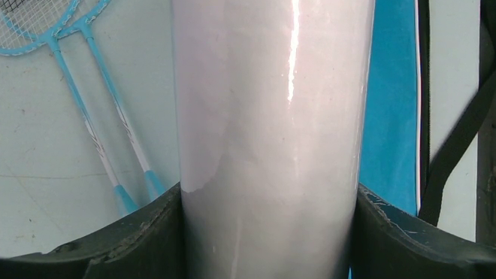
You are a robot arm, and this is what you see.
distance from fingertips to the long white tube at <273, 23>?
Roughly 85 millimeters.
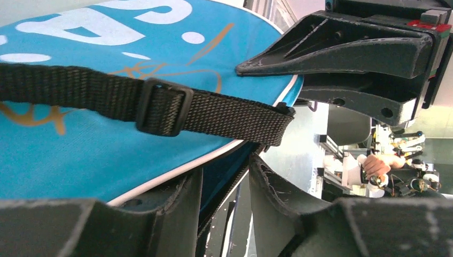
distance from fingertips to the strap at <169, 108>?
Roughly 64 millimeters.
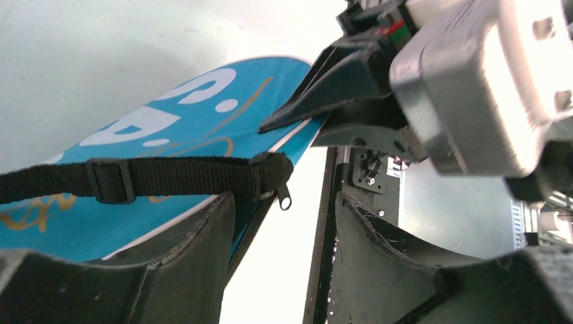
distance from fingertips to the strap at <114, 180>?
Roughly 87 millimeters.
